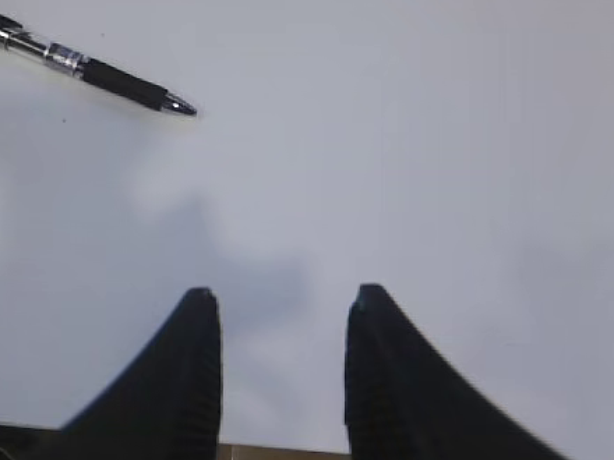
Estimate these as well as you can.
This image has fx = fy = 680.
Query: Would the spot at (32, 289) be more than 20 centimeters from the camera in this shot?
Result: Yes
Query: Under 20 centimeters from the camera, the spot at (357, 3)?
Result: No
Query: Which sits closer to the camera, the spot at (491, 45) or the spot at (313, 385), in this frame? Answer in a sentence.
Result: The nearer one is the spot at (313, 385).
